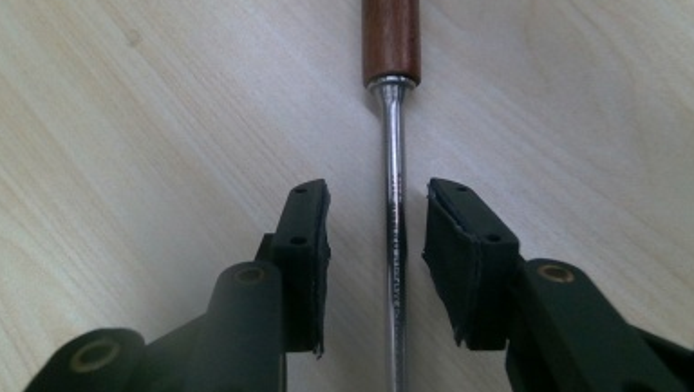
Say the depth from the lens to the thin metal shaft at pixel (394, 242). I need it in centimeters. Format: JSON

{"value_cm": 11.3}

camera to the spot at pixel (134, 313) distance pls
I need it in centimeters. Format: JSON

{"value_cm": 12.2}

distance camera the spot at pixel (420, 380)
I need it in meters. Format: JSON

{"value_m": 0.114}

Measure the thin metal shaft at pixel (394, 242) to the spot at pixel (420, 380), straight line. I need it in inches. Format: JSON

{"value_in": 1.6}

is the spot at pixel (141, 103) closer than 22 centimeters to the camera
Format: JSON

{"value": true}

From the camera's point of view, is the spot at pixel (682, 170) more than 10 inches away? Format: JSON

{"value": false}

